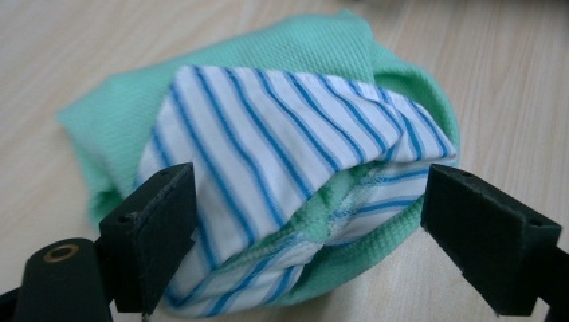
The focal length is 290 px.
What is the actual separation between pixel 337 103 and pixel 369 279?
0.267 feet

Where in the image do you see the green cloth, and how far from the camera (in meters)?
(295, 46), 0.147 meters

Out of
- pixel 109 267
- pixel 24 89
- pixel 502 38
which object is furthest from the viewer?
pixel 502 38

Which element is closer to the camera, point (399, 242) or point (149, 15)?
point (399, 242)

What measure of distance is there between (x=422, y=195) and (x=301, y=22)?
106 mm

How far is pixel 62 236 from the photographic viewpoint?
0.127m

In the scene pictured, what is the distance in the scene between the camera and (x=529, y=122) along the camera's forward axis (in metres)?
0.175

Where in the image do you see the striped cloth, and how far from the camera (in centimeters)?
(282, 161), 10.1 centimeters

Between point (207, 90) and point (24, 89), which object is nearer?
point (207, 90)

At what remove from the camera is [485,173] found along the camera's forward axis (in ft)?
0.522

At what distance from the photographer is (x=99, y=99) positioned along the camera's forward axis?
13.5 cm

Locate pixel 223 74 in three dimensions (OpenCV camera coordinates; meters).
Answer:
(-0.027, -0.038, 0.128)

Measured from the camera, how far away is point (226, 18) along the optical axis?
0.598 feet

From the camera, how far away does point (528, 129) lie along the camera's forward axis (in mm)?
173

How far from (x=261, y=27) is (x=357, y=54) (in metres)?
0.072

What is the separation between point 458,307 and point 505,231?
0.302 feet

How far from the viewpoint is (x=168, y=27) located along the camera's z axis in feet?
0.574

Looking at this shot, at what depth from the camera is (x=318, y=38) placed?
0.148 metres

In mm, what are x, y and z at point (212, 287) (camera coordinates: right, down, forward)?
(-23, 41, 94)
